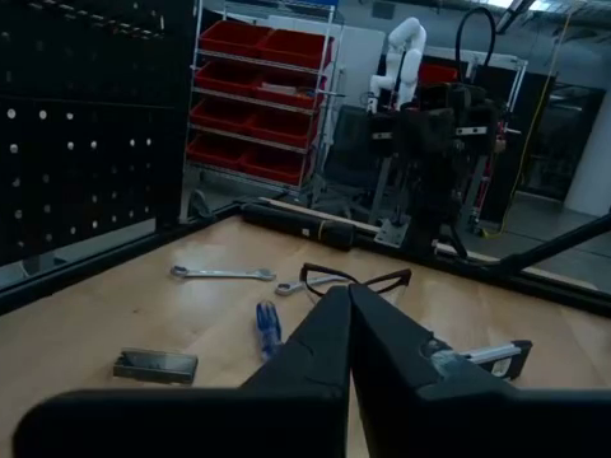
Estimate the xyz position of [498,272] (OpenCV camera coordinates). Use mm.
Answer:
(338, 77, 715)

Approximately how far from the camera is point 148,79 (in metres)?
0.530

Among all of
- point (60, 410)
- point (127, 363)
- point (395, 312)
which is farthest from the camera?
point (127, 363)

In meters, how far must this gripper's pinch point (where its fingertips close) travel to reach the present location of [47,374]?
0.324

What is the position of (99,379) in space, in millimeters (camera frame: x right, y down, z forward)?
(-168, 123, 334)

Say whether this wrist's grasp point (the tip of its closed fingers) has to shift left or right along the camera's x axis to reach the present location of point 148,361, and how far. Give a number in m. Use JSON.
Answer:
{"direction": "left", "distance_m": 0.147}

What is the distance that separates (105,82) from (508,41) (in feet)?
18.837

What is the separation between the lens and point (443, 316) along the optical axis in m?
0.564

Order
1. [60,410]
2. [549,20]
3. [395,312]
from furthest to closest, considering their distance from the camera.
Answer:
[549,20] > [395,312] > [60,410]

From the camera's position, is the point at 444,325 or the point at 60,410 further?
the point at 444,325

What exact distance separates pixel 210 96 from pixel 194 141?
0.442m

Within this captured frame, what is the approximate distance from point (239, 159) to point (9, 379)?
3.507 metres

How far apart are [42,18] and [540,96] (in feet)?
15.747

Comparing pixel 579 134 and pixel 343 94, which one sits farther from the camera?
pixel 579 134

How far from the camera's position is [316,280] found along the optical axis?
59.1 cm

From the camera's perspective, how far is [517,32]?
498.4 centimetres

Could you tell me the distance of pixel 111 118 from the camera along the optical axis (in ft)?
1.604

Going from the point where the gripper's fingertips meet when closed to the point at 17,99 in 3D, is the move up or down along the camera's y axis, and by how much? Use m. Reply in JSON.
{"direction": "up", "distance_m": 0.138}

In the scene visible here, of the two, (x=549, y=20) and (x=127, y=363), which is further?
(x=549, y=20)

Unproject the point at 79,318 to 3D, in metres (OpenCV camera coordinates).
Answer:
(-0.224, 0.089, 0.407)

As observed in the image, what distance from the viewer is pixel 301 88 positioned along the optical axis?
3519mm

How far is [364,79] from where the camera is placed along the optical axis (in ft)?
13.737

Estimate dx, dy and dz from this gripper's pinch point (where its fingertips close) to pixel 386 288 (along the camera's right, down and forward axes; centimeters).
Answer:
(11.0, 6.9, 50.6)

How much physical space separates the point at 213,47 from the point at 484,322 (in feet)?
11.810

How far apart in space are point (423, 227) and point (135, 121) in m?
0.505

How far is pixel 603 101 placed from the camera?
489.7cm

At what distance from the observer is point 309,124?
3532 mm
